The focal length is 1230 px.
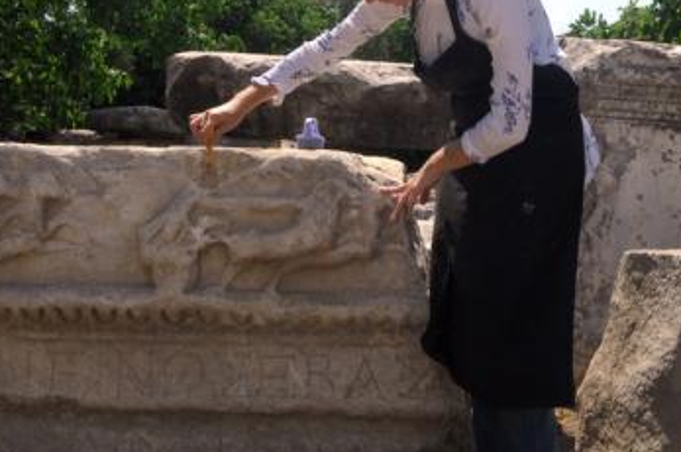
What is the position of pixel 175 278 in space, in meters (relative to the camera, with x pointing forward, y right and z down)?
(3.22, -0.42, 0.13)

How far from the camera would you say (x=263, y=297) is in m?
3.22

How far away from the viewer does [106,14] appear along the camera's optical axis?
10.6m

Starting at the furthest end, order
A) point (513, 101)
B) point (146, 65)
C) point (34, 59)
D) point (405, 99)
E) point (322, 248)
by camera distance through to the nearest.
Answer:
point (146, 65)
point (34, 59)
point (405, 99)
point (322, 248)
point (513, 101)

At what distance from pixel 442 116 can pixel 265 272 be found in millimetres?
5121

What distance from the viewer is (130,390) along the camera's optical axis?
3.35 meters

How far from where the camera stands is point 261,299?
321 centimetres

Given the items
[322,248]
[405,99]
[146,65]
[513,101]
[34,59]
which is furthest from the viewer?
[146,65]

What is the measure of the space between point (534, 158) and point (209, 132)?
2.73 ft

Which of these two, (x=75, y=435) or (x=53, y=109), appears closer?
(x=75, y=435)

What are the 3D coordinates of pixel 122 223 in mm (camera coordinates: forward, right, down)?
(3279, -561, -10)

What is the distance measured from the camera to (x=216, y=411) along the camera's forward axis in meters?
3.34

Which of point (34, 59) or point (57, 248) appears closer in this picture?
point (57, 248)

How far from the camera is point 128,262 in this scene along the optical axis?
3285 millimetres

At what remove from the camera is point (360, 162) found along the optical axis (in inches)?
130

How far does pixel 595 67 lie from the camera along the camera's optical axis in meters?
4.58

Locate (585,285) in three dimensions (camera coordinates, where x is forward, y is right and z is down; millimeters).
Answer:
(4575, 916, 226)

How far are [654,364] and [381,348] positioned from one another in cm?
71

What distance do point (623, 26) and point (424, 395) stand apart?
6.06m

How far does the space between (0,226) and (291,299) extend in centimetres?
77

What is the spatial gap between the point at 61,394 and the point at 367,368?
0.81 meters

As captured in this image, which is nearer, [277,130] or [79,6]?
[277,130]

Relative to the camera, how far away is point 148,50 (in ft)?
39.8
